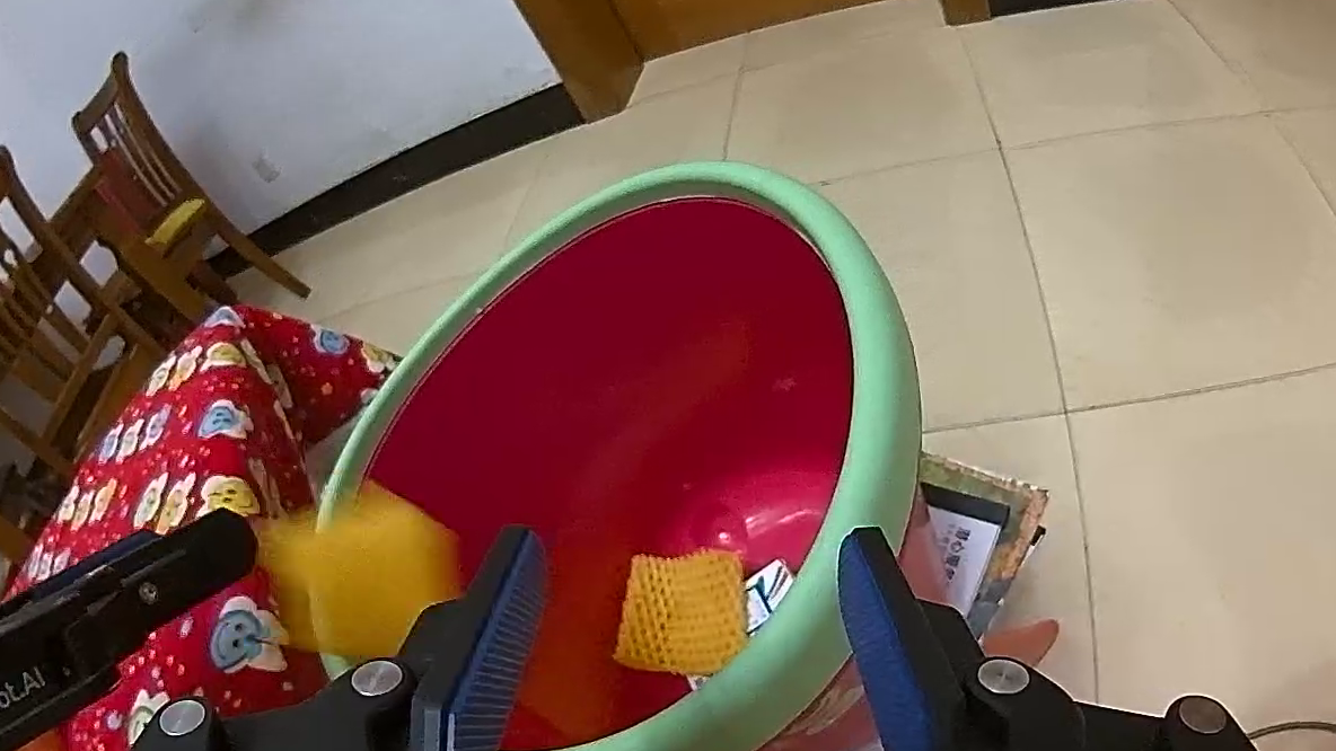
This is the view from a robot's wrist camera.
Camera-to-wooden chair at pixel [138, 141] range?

130.4 centimeters

